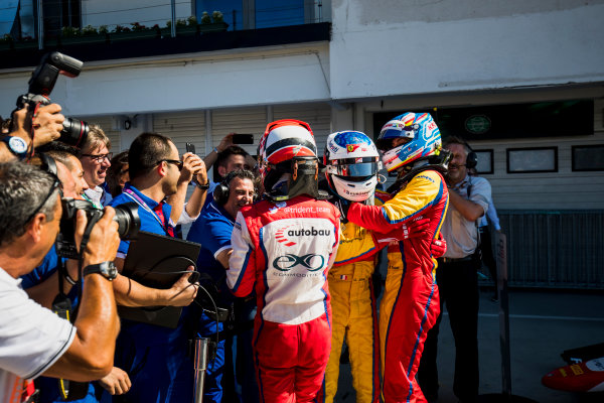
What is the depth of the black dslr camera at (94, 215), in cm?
178.5
